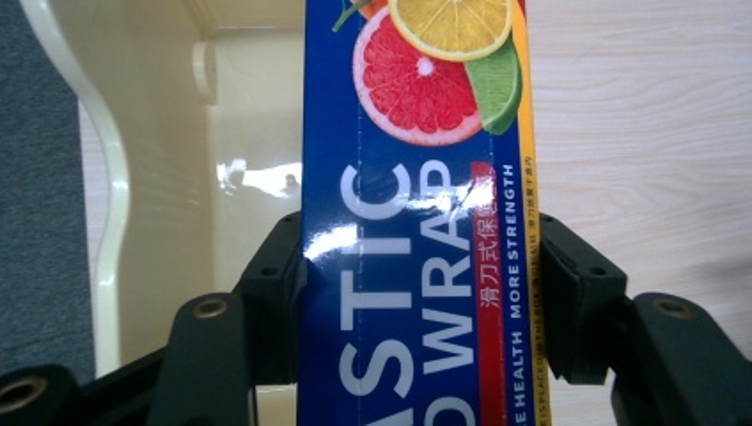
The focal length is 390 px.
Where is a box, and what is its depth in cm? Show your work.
Location: (417, 267)
Opposite edges: (302, 213), (538, 213)
Apparent span = 538 - 302 = 236 px
True span ~ 5.2 cm
Distance = focal length * true span / apparent span = 390 * 5.2 / 236 = 8.6 cm
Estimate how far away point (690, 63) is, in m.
0.429
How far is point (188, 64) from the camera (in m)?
0.304
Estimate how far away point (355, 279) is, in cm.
8.2
